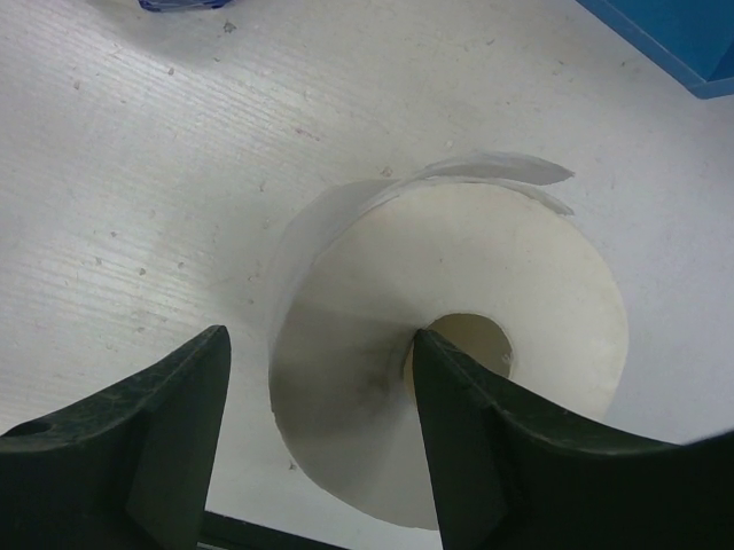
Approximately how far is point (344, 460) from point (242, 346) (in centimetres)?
10.6

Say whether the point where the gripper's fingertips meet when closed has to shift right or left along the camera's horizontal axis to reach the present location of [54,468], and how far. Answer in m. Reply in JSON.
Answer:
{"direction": "left", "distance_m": 0.019}

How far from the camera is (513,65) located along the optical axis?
0.791 ft

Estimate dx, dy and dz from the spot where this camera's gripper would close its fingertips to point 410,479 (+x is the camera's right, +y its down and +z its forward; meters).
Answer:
(0.028, 0.045, 0.006)

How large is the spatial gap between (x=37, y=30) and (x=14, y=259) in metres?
0.097

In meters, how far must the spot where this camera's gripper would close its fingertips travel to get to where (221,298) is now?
0.099

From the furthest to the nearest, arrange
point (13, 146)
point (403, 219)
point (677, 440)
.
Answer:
point (677, 440)
point (13, 146)
point (403, 219)

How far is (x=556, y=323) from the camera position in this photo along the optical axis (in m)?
0.155

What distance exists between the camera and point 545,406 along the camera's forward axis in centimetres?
9.0

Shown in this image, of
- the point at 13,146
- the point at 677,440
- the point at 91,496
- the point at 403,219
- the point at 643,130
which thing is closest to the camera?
the point at 91,496

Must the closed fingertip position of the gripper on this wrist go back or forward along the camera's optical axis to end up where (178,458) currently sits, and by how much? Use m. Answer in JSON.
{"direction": "back", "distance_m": 0.055}

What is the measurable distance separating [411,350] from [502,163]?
139mm

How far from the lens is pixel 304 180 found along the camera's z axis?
230 millimetres

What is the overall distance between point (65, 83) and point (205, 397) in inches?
6.47

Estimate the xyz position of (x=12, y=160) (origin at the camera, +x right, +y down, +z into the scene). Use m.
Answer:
(-0.152, -0.049, 0.200)

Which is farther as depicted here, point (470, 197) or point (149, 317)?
point (149, 317)

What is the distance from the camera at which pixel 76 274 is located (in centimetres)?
21.5

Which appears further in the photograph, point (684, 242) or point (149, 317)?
point (684, 242)

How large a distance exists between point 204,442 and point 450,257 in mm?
81

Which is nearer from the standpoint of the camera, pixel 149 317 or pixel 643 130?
pixel 149 317

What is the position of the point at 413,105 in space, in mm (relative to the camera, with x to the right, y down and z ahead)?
(21, -79, 234)

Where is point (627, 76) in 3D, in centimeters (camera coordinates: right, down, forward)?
(12.9, -9.9, 25.5)

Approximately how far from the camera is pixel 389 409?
5.88 inches

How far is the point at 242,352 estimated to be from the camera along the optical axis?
0.784 feet

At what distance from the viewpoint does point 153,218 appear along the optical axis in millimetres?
218

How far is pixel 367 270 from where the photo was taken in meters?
0.140

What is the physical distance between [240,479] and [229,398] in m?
0.045
